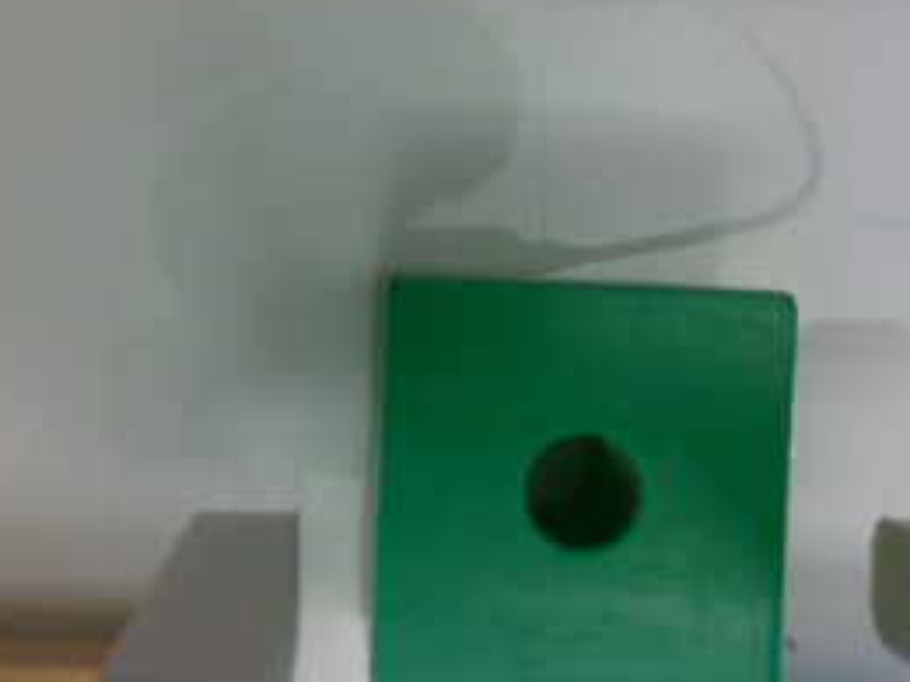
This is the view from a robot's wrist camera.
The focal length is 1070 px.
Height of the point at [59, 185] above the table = 0 inches.
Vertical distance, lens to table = 7 inches.
